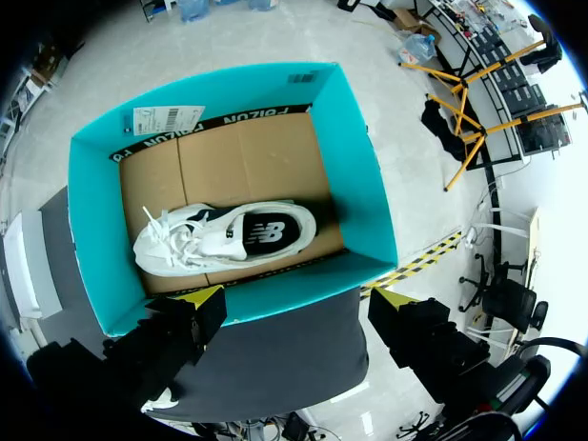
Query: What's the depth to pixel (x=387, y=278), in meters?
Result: 1.278 meters
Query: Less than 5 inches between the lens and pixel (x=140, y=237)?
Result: nope
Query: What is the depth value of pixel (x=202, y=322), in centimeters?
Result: 7.5 centimeters
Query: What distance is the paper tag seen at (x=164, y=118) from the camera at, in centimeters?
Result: 22.7 centimeters
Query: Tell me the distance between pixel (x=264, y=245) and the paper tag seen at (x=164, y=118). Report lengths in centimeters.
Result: 25.0 centimeters
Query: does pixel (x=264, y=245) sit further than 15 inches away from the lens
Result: nope
